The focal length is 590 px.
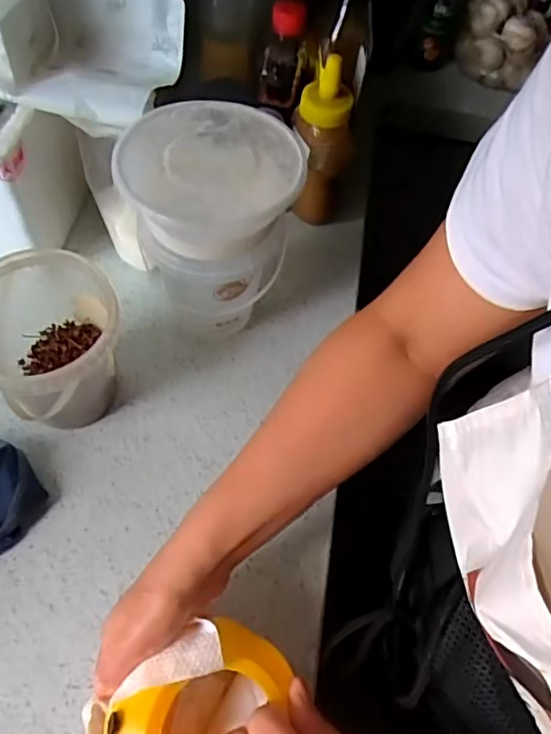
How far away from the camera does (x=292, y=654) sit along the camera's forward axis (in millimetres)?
485

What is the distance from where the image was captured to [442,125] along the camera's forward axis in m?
0.82

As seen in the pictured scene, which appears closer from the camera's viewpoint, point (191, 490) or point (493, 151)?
point (493, 151)

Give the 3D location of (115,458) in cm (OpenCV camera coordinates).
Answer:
(-14.5, 8.2, 52.7)

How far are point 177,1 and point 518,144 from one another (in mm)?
388

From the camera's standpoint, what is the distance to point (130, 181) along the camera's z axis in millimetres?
416

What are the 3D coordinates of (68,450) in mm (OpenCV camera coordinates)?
(-187, 75, 527)

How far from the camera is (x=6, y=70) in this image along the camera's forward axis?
474mm

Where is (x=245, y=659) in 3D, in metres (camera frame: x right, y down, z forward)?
(-0.020, 0.188, 0.385)

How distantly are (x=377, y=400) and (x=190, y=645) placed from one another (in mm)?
195

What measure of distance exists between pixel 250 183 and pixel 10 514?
32.6cm

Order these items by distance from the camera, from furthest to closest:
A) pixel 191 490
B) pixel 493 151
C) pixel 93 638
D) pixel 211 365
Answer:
pixel 211 365, pixel 191 490, pixel 93 638, pixel 493 151

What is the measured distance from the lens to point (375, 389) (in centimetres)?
37.8

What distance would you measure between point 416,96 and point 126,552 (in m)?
0.71

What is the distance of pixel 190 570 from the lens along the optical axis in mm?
374

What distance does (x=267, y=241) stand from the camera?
1.549 feet

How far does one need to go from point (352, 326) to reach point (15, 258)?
27.4cm

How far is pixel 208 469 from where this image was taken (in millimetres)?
533

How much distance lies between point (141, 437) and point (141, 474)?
35mm

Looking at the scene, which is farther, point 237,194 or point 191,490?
point 191,490

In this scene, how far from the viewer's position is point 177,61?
0.53 metres

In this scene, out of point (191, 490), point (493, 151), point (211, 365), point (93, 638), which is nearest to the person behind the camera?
point (493, 151)

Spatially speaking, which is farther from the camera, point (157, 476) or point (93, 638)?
point (157, 476)
